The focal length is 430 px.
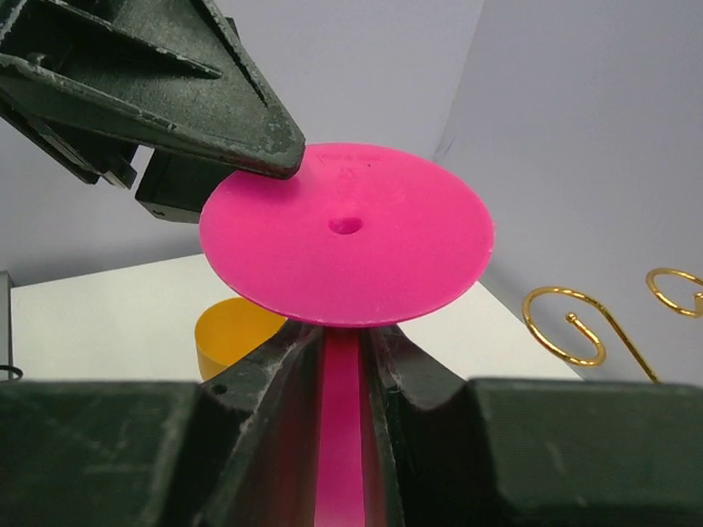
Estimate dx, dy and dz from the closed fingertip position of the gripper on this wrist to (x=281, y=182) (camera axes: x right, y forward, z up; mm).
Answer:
(-16, -28, 40)

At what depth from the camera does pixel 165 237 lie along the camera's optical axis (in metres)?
0.69

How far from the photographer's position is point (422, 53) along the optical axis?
705 millimetres

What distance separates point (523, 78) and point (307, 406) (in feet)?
2.37

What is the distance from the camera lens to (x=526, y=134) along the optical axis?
692mm

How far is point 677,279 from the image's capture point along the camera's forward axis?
549 millimetres

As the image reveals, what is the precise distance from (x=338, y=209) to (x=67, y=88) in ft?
0.25

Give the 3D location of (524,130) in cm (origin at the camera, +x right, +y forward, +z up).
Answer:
(28.4, 69.4, 21.1)

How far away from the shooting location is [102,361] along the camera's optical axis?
1.708 feet

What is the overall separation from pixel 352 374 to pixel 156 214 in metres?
0.12

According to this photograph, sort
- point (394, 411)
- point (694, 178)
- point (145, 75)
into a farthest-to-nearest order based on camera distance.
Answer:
point (694, 178) → point (145, 75) → point (394, 411)

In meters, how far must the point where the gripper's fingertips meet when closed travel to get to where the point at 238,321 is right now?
0.29

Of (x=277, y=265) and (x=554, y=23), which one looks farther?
(x=554, y=23)

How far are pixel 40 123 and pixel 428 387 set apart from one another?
139mm

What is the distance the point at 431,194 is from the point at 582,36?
62.4 cm

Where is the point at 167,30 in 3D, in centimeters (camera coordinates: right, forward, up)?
(-5.3, 12.4, 6.7)

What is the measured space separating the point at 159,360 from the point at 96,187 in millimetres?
253

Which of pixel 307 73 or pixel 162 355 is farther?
pixel 307 73

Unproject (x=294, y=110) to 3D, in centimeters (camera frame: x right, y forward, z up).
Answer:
(-8.2, 65.9, 23.0)

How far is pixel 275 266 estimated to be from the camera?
9.9 centimetres

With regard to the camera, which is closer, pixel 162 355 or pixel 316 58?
pixel 162 355

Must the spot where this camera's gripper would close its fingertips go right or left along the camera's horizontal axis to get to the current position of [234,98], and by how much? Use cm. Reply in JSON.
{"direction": "left", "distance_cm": 3.0}

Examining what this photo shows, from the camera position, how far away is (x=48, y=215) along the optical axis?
0.57m

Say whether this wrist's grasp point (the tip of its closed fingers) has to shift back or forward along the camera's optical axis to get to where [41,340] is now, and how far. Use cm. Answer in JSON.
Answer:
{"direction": "forward", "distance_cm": 37.8}

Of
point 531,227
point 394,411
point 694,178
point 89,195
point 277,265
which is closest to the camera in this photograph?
point 394,411

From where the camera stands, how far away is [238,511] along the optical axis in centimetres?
4.9

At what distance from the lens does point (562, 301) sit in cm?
70.0
